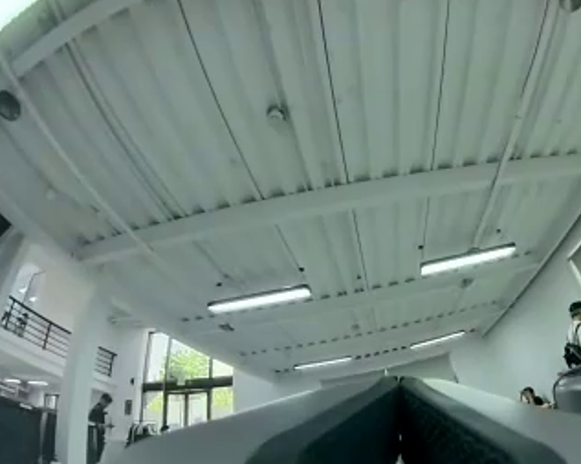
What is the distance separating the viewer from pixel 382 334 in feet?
15.433

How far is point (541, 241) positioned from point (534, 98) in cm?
253.0

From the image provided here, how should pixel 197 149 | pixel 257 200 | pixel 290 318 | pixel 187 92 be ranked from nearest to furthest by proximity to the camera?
pixel 187 92 → pixel 197 149 → pixel 257 200 → pixel 290 318

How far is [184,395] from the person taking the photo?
19.876ft

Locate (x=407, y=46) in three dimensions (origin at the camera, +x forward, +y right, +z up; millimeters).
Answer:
(1390, 626, 1148)

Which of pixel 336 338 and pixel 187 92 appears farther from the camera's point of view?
pixel 336 338

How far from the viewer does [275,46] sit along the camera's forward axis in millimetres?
1498

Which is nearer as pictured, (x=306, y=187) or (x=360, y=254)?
(x=306, y=187)

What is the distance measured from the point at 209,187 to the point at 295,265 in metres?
1.320

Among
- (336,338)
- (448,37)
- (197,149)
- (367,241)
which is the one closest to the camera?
(448,37)

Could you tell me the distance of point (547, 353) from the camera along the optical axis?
3.096 metres

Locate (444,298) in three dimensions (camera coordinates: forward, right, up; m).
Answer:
(3.916, 2.442, -1.109)

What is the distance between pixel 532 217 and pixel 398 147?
2153 mm

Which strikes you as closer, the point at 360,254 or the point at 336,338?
the point at 360,254

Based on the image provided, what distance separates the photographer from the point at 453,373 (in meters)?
4.235

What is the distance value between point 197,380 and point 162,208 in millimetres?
5150

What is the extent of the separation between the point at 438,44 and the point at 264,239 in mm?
2233

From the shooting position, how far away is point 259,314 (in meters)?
4.039

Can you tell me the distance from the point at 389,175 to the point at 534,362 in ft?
15.884

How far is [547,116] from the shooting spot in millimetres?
1513

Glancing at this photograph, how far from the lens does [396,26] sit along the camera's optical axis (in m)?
1.310

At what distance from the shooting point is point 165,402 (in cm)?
603.1

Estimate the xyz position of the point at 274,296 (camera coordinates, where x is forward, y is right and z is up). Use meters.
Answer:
(3.032, -0.191, -0.686)
